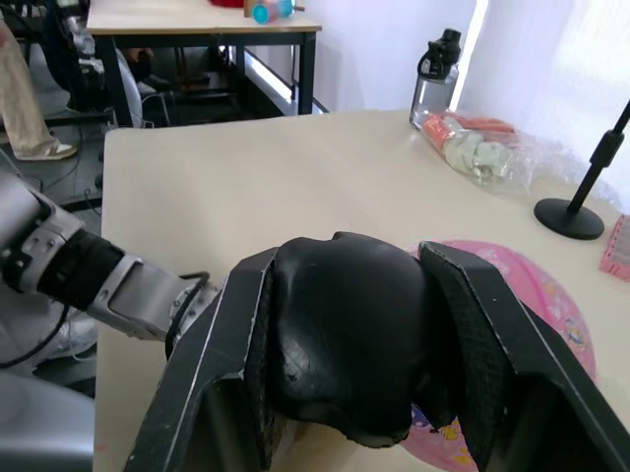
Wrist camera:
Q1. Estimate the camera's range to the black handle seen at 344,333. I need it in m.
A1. 0.067

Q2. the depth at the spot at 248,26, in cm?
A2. 139.8

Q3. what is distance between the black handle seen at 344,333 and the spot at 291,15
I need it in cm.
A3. 182.8

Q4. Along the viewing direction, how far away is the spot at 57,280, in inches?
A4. 11.7

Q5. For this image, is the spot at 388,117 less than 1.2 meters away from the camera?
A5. Yes.

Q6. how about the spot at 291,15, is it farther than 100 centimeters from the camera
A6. Yes.

